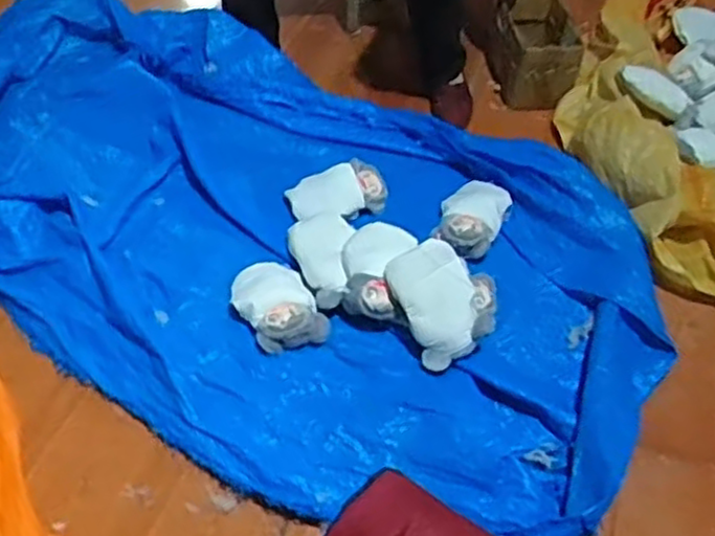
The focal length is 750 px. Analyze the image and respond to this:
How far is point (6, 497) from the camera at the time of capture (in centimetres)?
89.4

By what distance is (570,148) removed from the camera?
1566 mm

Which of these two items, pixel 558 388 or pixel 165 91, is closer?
pixel 558 388

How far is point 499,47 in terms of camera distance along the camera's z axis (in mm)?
1605

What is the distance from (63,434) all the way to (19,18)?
0.994m

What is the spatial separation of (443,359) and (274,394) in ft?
0.881

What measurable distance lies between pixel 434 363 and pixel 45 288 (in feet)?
2.152

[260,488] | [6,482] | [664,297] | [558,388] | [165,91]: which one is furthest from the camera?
[165,91]

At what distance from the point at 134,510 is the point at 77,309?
0.368 m

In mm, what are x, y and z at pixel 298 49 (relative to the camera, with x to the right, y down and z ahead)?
(-143, -535, 1846)

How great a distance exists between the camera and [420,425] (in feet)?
3.655

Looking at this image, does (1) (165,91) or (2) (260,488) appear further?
(1) (165,91)

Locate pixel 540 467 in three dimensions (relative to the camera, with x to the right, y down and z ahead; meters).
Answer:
(0.267, 0.291, 1.081)

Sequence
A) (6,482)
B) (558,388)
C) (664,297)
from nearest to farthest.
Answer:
(6,482) → (558,388) → (664,297)

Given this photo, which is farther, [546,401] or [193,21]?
[193,21]

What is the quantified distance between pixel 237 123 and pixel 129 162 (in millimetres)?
239

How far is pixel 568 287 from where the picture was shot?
4.303ft

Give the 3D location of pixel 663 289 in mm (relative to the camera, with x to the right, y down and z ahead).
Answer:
(550, 39, 1324)

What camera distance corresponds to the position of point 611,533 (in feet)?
3.303

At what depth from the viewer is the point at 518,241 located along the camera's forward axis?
1386 millimetres

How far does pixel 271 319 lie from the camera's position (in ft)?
3.941

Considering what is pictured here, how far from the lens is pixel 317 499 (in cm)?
104.7

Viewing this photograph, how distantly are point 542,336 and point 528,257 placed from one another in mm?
179
